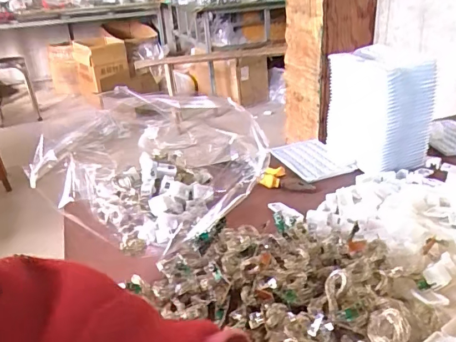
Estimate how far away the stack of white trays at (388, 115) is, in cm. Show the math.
Edge pixels: (381, 44), (381, 171)
Real size ≈ 19.2 cm
Apparent size = 171 − 44 = 127 px
Focal length ≈ 430 px
Distance = focal length × real size / apparent size = 430 × 19.2 / 127 = 65.0 cm
